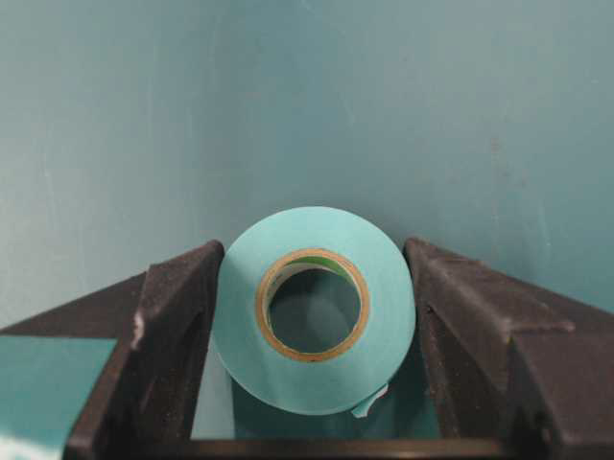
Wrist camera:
Q1. What is the depth value of the point at (507, 395)?
[A] 5.9 centimetres
[B] 9.8 centimetres
A1. B

Q2. What is the depth value of the point at (455, 381)?
[A] 12.4 centimetres
[B] 26.5 centimetres
[C] 5.8 centimetres
[D] 56.7 centimetres
A2. A

Q3. What is the depth value of the point at (113, 308)?
[A] 16.0 centimetres
[B] 10.3 centimetres
A3. B

Q4. What is the depth value of the point at (20, 138)?
[A] 30.5 centimetres
[B] 19.6 centimetres
A4. B

Q5. What is the depth value of the point at (157, 207)?
[A] 38.5 centimetres
[B] 4.2 centimetres
[C] 18.4 centimetres
[D] 8.8 centimetres
A5. C

Q6. What is the depth value of the point at (250, 267)?
[A] 23.0 centimetres
[B] 35.3 centimetres
[C] 9.7 centimetres
[D] 14.9 centimetres
A6. D

